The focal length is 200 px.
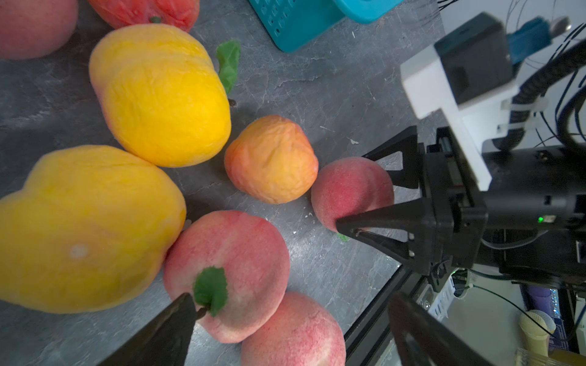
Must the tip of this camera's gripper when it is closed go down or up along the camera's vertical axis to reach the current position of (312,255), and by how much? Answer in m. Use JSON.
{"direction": "down", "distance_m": 0.022}

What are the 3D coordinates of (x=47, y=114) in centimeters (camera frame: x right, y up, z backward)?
(-15.5, 4.2, -13.1)

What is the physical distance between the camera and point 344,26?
0.29 metres

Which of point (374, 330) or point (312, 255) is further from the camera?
point (374, 330)

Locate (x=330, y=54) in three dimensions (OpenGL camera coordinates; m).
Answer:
(0.051, 0.160, -0.268)

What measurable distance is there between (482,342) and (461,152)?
1.640 feet

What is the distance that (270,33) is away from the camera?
8.39 inches

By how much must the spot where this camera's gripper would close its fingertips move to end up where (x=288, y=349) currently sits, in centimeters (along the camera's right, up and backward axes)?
(-0.1, -4.8, -3.7)

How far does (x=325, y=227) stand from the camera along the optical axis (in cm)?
23.9

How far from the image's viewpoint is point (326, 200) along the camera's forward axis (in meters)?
0.20

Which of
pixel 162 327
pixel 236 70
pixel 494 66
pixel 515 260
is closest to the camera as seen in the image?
pixel 162 327

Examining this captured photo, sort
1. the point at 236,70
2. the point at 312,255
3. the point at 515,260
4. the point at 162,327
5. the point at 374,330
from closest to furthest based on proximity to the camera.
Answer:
1. the point at 162,327
2. the point at 236,70
3. the point at 312,255
4. the point at 374,330
5. the point at 515,260

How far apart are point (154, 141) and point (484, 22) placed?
17.7cm

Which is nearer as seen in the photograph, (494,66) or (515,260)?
(494,66)

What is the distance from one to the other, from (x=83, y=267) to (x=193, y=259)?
43 mm

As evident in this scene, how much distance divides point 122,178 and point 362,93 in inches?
11.66

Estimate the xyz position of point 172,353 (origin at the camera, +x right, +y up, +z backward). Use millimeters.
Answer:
(-46, -61, -79)

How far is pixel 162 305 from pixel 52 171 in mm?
112

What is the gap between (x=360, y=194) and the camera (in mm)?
181

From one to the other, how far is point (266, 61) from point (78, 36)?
0.14m

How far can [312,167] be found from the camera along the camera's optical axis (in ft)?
0.52

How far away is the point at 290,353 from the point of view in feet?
0.43

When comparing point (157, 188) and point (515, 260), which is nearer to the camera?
point (157, 188)

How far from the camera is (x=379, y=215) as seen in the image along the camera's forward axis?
0.16m

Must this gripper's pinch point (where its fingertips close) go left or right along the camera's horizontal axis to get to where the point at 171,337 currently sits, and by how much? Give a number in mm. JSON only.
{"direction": "left", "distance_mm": 45}

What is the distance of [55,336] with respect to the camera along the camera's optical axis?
0.12m

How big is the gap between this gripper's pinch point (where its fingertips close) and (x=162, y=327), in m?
0.05
